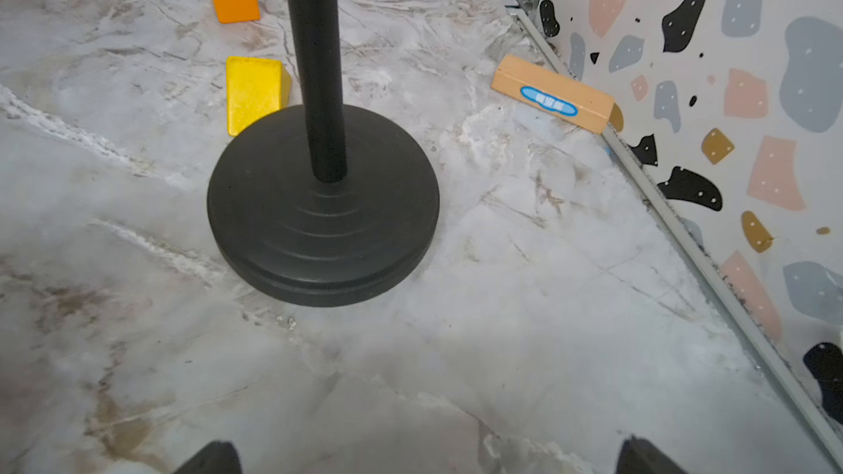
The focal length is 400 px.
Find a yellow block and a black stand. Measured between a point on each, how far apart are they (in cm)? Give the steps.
Yellow block: pixel (257, 77), depth ≈ 22.9 cm
Black stand: pixel (325, 204), depth ≈ 18.7 cm
Gap in the image plane ≈ 8.6 cm
Depth gap = 22.9 − 18.7 = 4.2 cm
Distance = √(gap in the image plane² + depth gap²) = √(8.6² + 4.2²) = 9.6 cm
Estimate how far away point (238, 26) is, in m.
0.299
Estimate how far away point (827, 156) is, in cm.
22.8
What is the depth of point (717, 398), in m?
0.184
